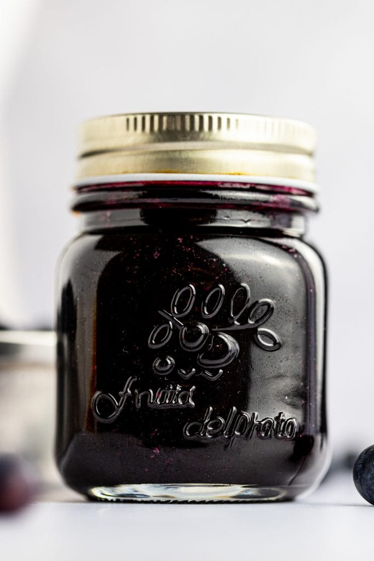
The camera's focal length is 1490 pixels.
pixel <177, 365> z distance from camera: 34.8cm
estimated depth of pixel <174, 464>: 34.8cm
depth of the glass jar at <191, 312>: 34.9cm
